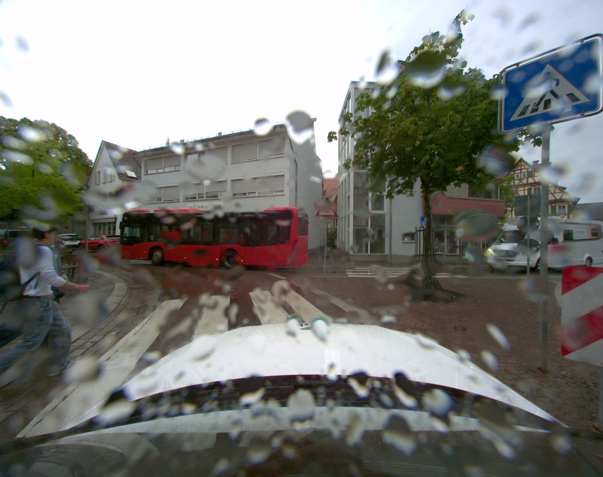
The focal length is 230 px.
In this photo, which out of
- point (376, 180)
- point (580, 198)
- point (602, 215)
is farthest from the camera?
point (602, 215)

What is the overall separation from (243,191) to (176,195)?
7047 millimetres

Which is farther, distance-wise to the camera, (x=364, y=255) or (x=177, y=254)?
(x=364, y=255)

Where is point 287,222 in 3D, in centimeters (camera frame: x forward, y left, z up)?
(1060, 84, 69)

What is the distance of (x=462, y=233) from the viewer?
18.0m

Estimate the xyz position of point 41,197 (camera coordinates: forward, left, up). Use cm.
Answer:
(985, 1153, 172)

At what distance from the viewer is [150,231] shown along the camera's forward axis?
40.4 ft

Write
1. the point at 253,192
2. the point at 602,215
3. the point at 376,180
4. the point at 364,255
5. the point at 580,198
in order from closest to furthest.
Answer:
1. the point at 376,180
2. the point at 364,255
3. the point at 253,192
4. the point at 580,198
5. the point at 602,215

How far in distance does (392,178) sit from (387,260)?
406 inches

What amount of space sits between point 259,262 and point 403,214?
34.1 feet

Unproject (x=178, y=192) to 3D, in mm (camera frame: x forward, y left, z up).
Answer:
(19892, 11193, 3842)

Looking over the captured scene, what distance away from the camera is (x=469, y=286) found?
6930mm

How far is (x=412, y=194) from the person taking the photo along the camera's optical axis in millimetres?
8208

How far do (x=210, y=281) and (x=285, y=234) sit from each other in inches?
175

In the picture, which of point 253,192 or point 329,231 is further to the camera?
point 329,231

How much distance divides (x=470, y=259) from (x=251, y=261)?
54.8 ft

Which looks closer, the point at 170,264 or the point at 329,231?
the point at 170,264

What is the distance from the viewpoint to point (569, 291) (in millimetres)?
6492

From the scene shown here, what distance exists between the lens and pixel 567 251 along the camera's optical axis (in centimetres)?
1105

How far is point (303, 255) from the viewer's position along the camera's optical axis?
34.7 ft

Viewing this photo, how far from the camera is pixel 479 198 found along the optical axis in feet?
55.7

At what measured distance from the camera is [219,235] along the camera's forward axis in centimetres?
1361

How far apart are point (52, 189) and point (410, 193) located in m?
15.9
